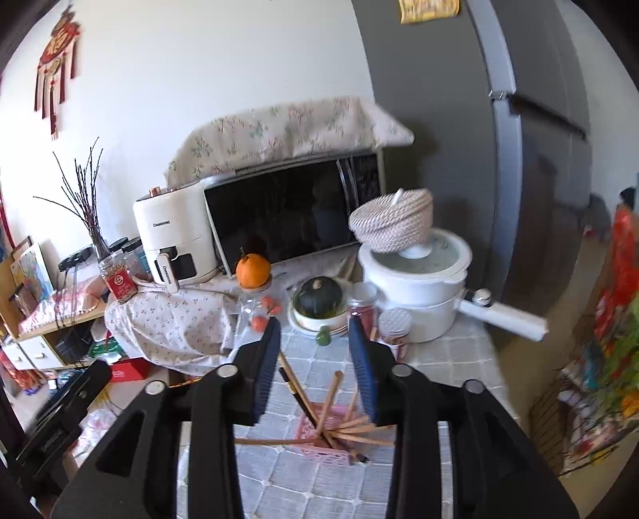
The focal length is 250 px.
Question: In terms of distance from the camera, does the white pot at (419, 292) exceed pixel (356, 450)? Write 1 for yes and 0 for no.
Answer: 1

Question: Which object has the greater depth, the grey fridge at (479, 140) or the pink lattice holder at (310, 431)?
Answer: the grey fridge

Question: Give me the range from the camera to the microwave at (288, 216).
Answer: roughly 61.0 centimetres

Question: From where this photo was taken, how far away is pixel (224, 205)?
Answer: roughly 55.3 centimetres

